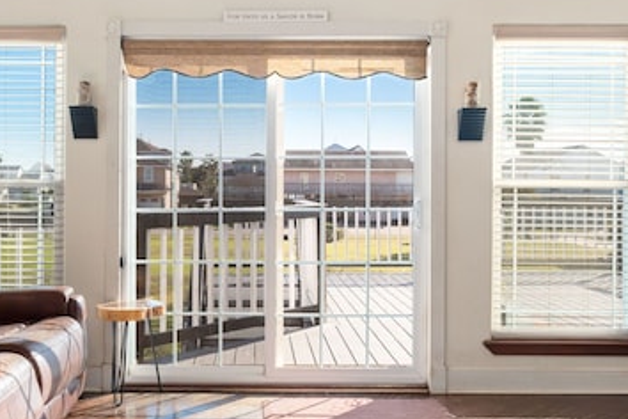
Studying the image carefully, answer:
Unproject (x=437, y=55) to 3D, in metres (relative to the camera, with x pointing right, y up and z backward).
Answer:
(0.72, 0.90, -3.96)

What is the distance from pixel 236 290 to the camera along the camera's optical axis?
414 centimetres

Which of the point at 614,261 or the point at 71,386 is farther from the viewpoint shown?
the point at 614,261

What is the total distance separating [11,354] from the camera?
2.71 meters

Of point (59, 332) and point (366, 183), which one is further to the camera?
point (366, 183)

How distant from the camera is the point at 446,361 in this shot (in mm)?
4040

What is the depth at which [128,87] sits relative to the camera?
4.00 metres

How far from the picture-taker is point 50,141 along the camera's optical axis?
3.92m

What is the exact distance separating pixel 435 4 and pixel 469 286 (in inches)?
65.9

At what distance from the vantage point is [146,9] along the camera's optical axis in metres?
3.87

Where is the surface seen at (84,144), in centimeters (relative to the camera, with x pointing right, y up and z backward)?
(-135, 38, -388)

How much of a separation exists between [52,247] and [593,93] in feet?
11.0

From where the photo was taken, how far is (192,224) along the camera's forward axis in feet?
13.5

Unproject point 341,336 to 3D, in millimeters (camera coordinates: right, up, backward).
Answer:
(164, -775, -4175)

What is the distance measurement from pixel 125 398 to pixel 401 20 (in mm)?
2697

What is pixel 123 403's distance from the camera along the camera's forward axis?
3.70m

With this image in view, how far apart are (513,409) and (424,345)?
618mm

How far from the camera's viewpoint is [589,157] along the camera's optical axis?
410cm

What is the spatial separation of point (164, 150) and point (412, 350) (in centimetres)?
195

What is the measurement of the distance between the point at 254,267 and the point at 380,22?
64.9 inches

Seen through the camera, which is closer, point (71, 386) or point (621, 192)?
point (71, 386)
